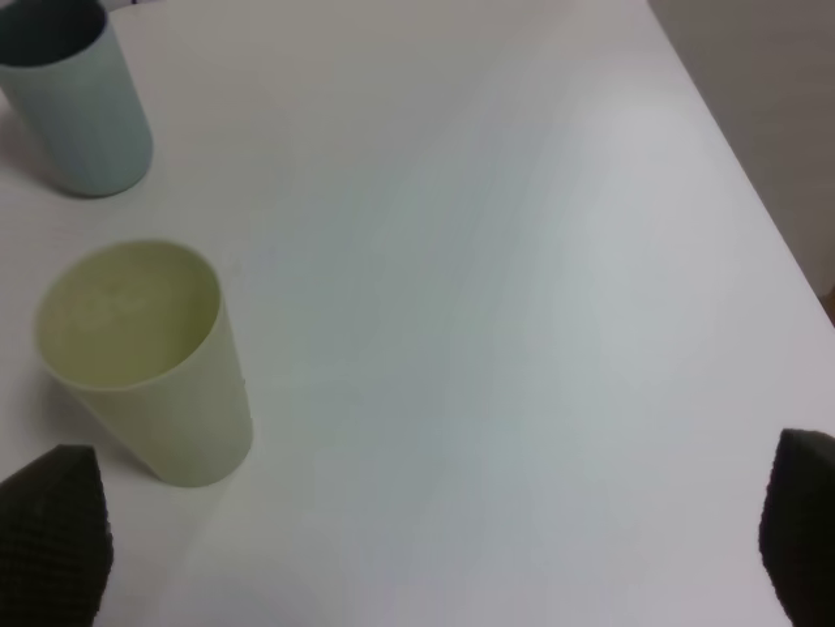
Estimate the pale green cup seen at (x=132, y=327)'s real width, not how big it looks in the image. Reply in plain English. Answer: The pale green cup seen at (x=132, y=327) measures 65mm across.
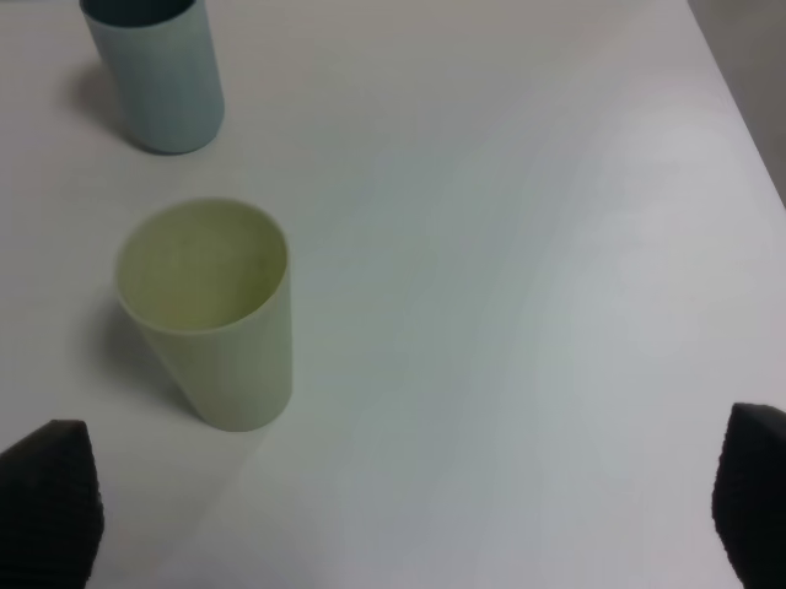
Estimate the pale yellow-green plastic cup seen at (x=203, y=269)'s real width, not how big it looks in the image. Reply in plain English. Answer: The pale yellow-green plastic cup seen at (x=203, y=269) measures 67mm across.
